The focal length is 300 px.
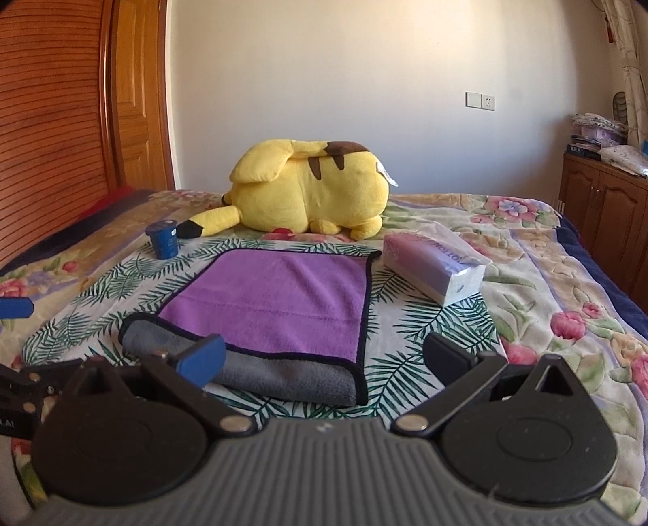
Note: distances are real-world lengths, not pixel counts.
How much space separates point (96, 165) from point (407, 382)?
1037 mm

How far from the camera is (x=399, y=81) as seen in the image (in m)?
1.31

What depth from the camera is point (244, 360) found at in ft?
0.94

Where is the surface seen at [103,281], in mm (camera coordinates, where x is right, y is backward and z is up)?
(-410, -442, -31)

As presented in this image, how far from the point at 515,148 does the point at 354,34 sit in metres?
1.06

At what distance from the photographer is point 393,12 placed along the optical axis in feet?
3.69

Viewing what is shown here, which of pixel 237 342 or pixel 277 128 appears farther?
pixel 277 128

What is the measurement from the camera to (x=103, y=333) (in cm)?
31.0

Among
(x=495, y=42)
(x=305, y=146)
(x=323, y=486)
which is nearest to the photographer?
(x=323, y=486)

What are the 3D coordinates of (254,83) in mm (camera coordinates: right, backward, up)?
(-402, -1448, 1036)

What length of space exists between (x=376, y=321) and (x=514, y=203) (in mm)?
737

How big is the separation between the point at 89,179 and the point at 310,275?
2.687 ft

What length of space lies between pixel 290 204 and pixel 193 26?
1692 mm

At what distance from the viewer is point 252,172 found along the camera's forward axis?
61.8 centimetres

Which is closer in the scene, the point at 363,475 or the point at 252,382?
the point at 363,475

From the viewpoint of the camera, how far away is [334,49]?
1.29 m

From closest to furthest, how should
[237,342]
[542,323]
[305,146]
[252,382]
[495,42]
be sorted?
[252,382], [237,342], [542,323], [305,146], [495,42]

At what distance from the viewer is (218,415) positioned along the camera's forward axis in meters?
0.06

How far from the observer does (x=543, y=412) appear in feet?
0.16

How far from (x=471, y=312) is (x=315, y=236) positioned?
0.38 metres

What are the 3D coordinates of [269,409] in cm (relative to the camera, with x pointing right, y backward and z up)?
(-5.1, -24.7, -13.1)

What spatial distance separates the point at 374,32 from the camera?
1206mm

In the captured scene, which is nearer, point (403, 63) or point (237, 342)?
point (237, 342)
